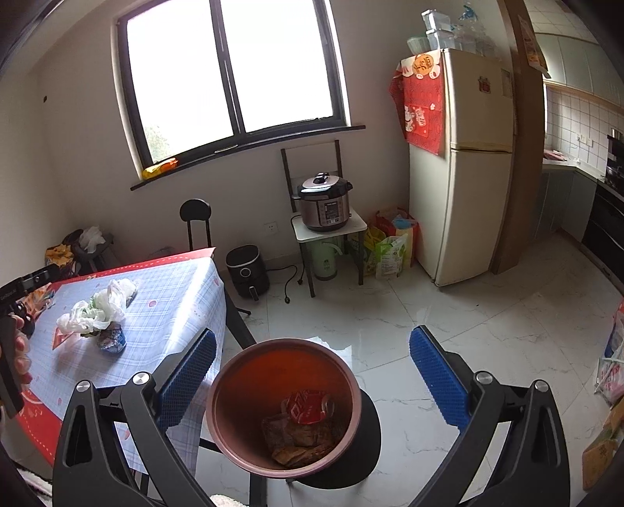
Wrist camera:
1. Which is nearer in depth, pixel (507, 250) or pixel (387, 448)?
pixel (387, 448)
